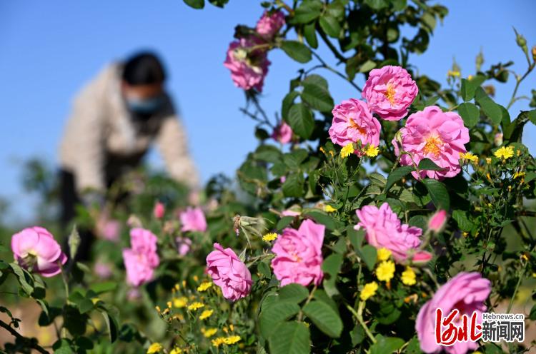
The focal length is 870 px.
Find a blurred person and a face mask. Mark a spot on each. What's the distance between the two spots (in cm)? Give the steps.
Blurred person: pixel (119, 133), depth ≈ 327.6 cm
Face mask: pixel (144, 105), depth ≈ 329.4 cm
Difference in the image plane ≈ 14.2 cm
Depth difference = 329.4 - 327.6 = 1.8 cm
Distance = √(difference in the image plane² + depth difference²) = √(14.2² + 1.8²) = 14.3 cm
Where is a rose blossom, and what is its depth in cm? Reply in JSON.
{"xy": [433, 141], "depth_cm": 100.9}
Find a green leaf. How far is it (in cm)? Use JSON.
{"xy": [276, 315], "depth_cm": 88.7}
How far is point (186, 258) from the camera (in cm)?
144.2
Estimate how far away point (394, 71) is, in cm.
102.6
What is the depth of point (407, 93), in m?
1.025
